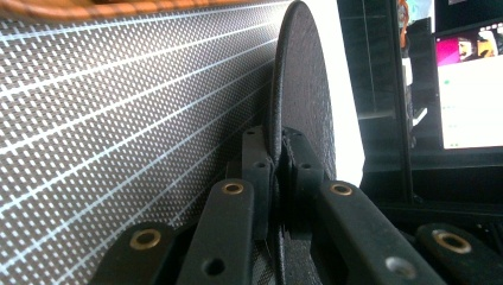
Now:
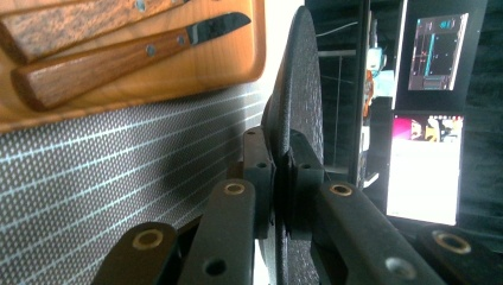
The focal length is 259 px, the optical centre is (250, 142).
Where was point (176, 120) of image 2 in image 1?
[237, 42]
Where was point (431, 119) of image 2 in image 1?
[482, 31]
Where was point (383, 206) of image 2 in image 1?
[439, 141]
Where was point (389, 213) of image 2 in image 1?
[447, 146]
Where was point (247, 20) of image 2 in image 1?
out of view
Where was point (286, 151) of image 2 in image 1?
on the gripper
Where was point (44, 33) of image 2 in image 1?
out of view
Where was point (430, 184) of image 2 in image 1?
[491, 106]
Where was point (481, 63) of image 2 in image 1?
out of view
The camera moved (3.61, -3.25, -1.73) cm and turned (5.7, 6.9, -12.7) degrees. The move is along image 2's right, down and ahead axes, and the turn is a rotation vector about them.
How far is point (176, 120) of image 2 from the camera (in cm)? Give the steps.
In image 1: (237, 42)
Lens distortion: small
Without the rotation = (237, 42) rotated by (-5.7, -6.9, 12.7) degrees = (226, 66)
Shift in y = 66 − 120 = -54 px
Pixels from centre = 66 − 142 = -76 px
Depth = (focal length × move down − pixels from centre × move ahead) / shift = (259 × (-3.25) − (-76) × (-1.73)) / (-54) = (-841.75 − 131.48) / (-54) = -973.23 / (-54) = 18.0 cm
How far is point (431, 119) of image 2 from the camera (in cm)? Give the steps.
In image 1: (482, 31)
Lens distortion: small
Without the rotation = (482, 31) rotated by (-5.7, -6.9, 12.7) degrees = (440, 112)
Shift in x = 440 − 431 = 9 px, too small to triangulate
Depth by eye ≈ 142.7 cm
